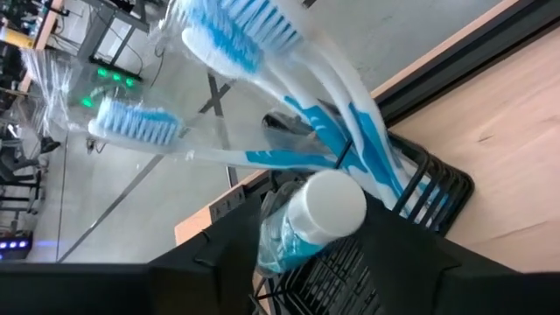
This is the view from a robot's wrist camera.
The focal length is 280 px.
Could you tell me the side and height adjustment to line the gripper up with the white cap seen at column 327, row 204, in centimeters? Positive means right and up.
[+0.3, +1.4]

